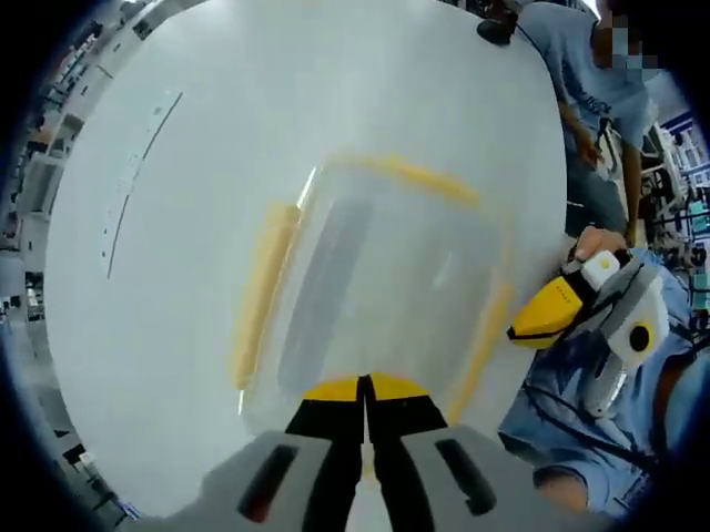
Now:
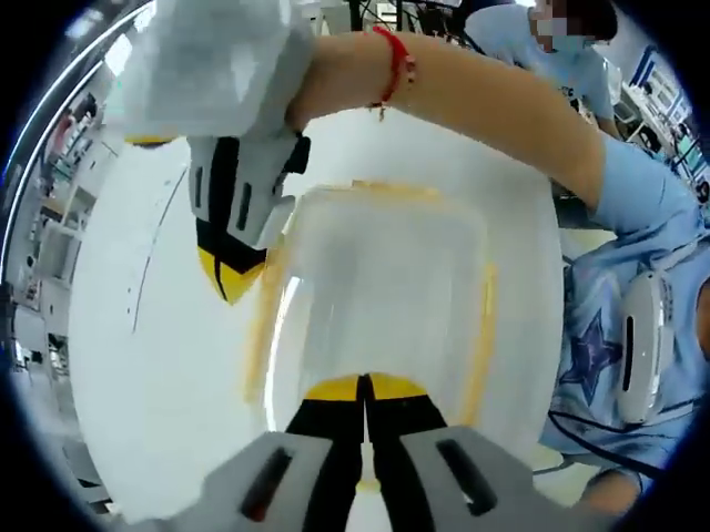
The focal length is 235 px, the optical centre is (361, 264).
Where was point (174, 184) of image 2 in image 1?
[165, 112]
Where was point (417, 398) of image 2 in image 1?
on the gripper
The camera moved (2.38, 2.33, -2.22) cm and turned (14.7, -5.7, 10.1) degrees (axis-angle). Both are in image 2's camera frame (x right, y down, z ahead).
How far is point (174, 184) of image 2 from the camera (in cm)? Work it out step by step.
In image 1: (165, 112)
Lens distortion: too large to triangulate
Depth ~ 29.3 cm
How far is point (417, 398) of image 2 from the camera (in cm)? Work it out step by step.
In image 1: it moves with the camera, so can't triangulate
Depth ~ 7.4 cm
